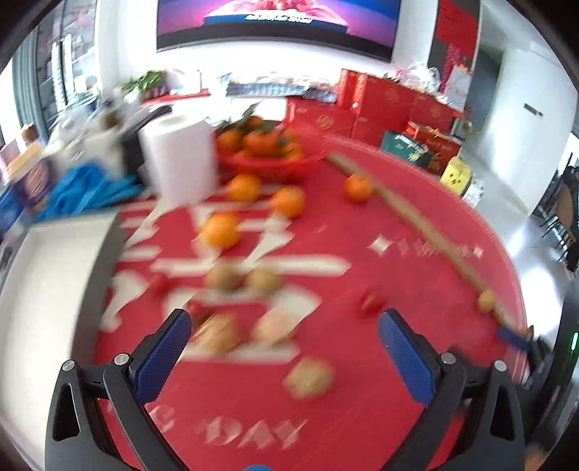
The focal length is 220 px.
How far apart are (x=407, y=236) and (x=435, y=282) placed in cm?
7.0

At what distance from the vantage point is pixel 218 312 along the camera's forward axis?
168mm

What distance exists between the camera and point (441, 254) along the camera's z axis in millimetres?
233

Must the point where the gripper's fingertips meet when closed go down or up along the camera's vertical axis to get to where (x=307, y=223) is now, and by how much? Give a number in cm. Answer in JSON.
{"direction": "up", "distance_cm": 6.0}

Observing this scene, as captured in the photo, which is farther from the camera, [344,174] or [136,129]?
[344,174]

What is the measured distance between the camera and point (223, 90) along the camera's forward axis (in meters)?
1.179

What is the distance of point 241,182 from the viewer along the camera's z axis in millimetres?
238

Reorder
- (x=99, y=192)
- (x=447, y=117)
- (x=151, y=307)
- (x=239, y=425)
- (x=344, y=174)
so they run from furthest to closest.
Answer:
(x=447, y=117) → (x=344, y=174) → (x=99, y=192) → (x=151, y=307) → (x=239, y=425)

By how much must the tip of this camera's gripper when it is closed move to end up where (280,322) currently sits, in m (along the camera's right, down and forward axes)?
(-0.002, 0.018, 0.020)

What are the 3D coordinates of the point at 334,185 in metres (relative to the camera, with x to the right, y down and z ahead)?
(0.071, -0.087, 0.300)

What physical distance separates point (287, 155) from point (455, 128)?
2.659 metres

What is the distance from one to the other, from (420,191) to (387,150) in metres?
1.037

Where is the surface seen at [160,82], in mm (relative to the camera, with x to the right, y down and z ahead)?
(-985, -1311, 1200)

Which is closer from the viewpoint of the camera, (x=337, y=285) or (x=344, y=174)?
(x=337, y=285)

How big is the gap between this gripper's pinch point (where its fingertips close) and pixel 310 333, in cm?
5.2

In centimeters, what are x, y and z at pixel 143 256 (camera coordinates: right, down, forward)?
(-14.3, 1.0, 19.5)

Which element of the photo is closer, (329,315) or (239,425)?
(239,425)

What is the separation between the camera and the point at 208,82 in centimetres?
134.2

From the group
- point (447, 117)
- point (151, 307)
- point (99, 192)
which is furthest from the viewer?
point (447, 117)

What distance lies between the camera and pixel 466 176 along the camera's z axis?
0.963m

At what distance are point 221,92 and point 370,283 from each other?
5.090 ft

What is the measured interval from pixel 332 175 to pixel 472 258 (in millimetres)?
249

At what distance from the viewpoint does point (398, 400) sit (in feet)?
0.416

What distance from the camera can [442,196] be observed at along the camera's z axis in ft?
1.101

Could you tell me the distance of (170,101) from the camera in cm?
122.0

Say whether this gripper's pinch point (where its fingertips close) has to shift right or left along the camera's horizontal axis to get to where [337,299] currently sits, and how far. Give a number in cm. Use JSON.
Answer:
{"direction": "right", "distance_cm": 4.7}

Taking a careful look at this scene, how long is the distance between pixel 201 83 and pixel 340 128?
112.4 centimetres
